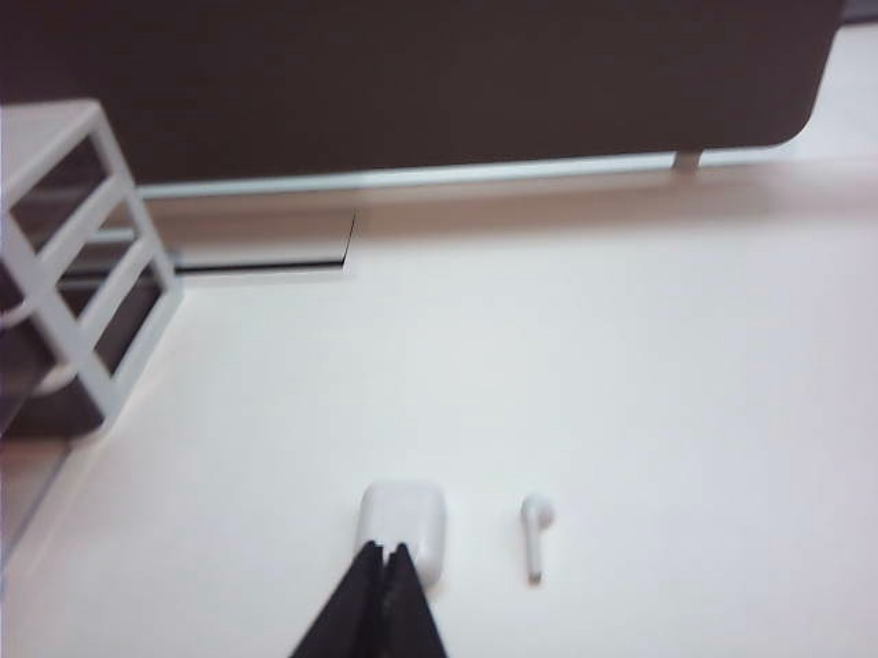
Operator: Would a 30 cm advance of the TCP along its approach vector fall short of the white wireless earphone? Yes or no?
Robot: no
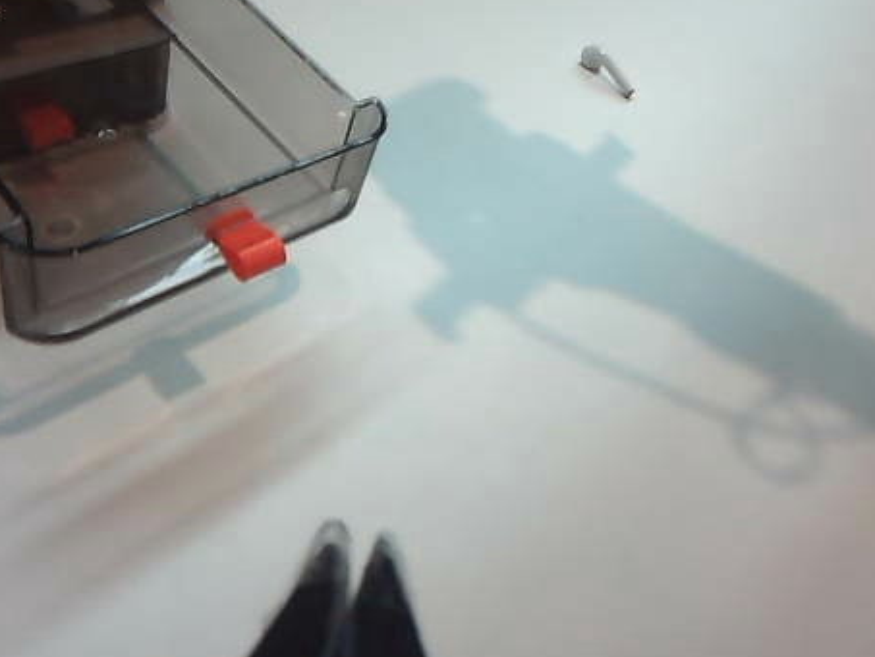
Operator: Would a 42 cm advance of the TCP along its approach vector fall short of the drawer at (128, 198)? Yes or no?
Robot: no
